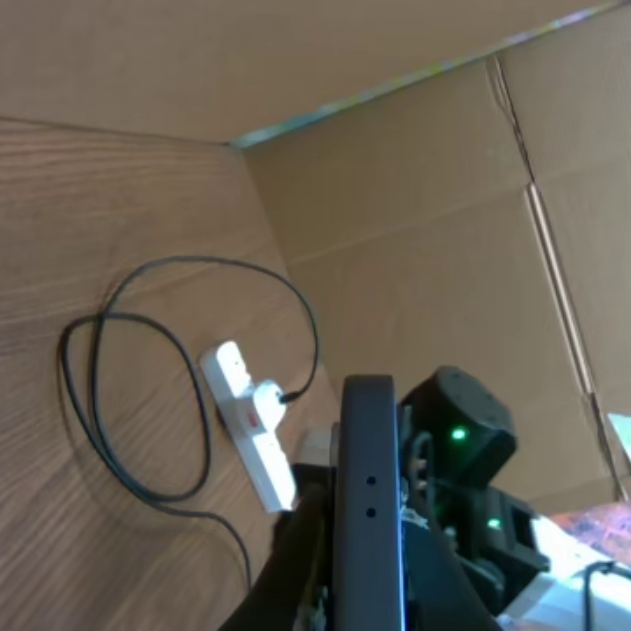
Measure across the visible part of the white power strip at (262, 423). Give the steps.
Physical size ≈ 6.1 cm
Opposite edges: (233, 437), (282, 414)
Size in the image = √((282 − 233)² + (437 − 414)²) = 54 px
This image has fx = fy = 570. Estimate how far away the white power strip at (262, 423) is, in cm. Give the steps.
Distance = focal length × physical size ÷ size in the image = 570 × 6.1 ÷ 54 = 64.4 cm
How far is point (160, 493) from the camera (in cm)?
50.1
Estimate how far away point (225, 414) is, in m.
0.641
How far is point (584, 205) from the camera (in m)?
0.924
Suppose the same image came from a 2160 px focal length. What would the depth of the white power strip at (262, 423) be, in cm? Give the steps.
Distance = focal length × physical size ÷ size in the image = 2160 × 6.1 ÷ 54 = 244.0 cm
